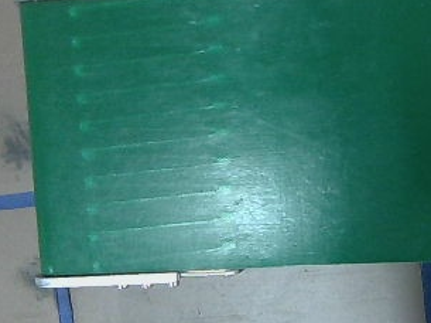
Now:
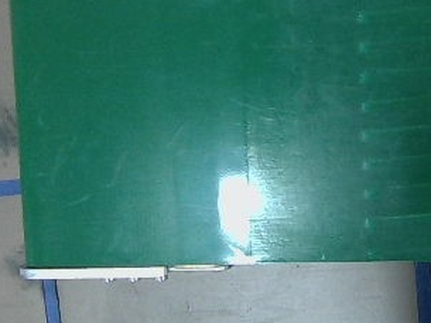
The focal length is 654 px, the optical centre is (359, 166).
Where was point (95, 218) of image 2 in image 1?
[108, 227]
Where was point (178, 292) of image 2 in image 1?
[190, 298]
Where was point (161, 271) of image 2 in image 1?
[173, 277]
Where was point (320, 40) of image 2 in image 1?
[322, 48]
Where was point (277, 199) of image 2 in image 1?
[282, 204]
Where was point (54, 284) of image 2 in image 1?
[68, 292]
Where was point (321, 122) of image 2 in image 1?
[326, 128]
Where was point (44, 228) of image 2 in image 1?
[58, 238]
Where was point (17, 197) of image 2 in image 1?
[31, 209]
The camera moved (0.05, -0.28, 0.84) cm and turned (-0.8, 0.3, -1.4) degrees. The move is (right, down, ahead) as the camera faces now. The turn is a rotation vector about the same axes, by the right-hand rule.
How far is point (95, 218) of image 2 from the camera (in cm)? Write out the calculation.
In image 1: (108, 227)
Lens distortion: small
With the camera's turn undone = (108, 227) rotated by (0.8, -0.3, 1.4) degrees = (103, 212)
Shift in x = 103 - 95 = 8 px, too small to triangulate
Depth by eye ≈ 34.8 cm
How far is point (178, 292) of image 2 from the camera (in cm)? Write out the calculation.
In image 1: (190, 298)
Lens distortion: small
With the camera's turn undone = (190, 298) rotated by (0.8, -0.3, 1.4) degrees = (184, 284)
Shift in y = 284 - 292 = -8 px, too small to triangulate
Depth by eye ≈ 41.9 cm
